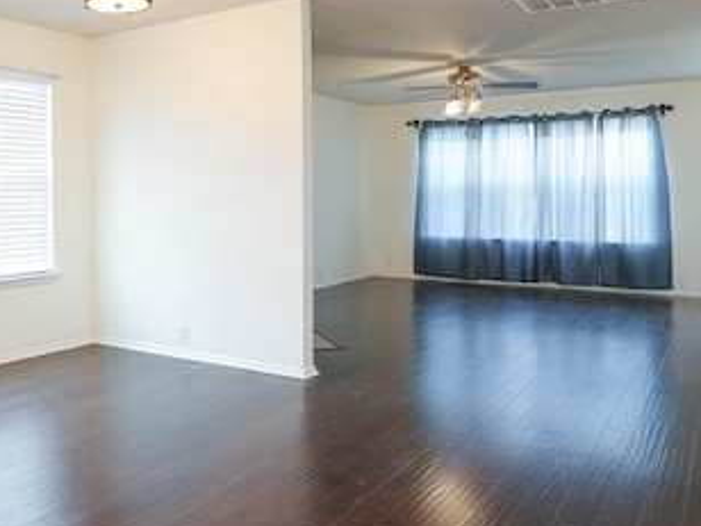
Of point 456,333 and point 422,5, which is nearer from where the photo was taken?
point 422,5

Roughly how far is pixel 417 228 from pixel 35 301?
6437mm

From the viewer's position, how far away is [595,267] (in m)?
9.88

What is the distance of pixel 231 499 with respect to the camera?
3036mm

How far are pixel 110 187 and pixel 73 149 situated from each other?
46 cm

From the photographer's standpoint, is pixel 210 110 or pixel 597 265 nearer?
pixel 210 110

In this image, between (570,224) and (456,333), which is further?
(570,224)

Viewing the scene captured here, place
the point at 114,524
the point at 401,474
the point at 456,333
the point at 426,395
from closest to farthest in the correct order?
the point at 114,524 < the point at 401,474 < the point at 426,395 < the point at 456,333

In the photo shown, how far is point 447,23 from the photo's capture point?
5803 millimetres

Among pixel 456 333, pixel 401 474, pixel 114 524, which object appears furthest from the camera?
pixel 456 333

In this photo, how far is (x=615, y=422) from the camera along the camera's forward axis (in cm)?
440

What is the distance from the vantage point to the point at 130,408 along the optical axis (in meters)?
4.18

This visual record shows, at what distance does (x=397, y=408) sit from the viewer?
446 centimetres

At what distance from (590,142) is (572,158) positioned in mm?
287

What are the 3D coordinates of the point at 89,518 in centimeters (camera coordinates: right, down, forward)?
(-107, 105, 275)

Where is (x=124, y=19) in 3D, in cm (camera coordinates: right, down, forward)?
(-178, -192, 513)

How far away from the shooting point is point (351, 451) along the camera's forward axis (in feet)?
12.1

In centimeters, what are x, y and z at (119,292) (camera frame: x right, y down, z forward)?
(-201, 26, 579)

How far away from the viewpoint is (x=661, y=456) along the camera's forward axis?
3866mm

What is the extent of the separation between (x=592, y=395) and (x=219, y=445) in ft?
8.43

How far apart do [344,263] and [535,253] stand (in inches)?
103

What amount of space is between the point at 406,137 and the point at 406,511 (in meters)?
8.39

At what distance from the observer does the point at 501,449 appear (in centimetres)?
386
